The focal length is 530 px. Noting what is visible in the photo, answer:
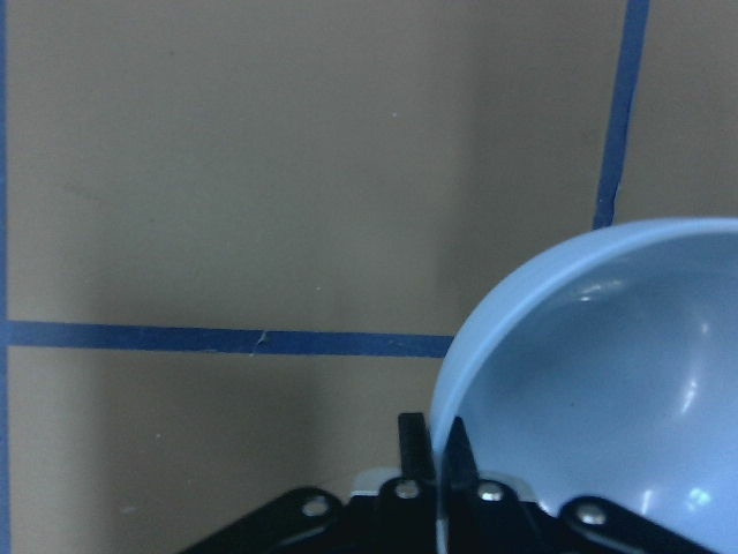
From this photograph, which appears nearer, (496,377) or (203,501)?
(496,377)

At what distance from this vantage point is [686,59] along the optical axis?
0.733ft

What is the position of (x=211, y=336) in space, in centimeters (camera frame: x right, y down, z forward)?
(-6.5, 2.3, 21.6)

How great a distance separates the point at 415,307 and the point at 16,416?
0.540ft

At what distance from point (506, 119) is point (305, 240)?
0.313 feet

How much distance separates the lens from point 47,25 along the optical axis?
18.8 centimetres

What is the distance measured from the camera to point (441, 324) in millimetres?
228

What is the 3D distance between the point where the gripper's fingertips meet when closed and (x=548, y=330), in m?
0.069

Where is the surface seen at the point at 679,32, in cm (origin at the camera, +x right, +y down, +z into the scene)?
(12.8, -10.2, 22.1)

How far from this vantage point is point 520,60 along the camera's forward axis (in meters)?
0.214

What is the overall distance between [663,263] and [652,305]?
0.063ft

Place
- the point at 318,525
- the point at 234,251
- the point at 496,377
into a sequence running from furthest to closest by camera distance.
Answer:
the point at 234,251
the point at 496,377
the point at 318,525

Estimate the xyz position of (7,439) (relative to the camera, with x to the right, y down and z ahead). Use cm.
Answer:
(-14.4, 6.3, 21.1)

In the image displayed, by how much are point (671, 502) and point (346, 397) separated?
125mm

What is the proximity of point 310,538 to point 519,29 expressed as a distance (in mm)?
198

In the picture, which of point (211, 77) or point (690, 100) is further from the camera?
point (690, 100)

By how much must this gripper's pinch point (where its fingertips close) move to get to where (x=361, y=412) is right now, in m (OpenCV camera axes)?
(-0.017, 0.000, 0.069)

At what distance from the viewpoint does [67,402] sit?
0.212m

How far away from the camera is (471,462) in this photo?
132mm

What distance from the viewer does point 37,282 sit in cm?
20.3

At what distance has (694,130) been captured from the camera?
0.229 metres

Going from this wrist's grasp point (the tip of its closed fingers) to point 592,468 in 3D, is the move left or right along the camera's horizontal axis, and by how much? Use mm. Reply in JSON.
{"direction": "right", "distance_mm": 67}

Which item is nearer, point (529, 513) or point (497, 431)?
point (529, 513)

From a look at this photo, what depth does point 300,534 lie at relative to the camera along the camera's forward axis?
10.0cm

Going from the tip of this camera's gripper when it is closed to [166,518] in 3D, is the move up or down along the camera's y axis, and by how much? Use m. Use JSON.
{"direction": "down", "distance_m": 0.044}

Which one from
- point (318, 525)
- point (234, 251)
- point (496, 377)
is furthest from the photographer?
point (234, 251)

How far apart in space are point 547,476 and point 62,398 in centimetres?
18.7
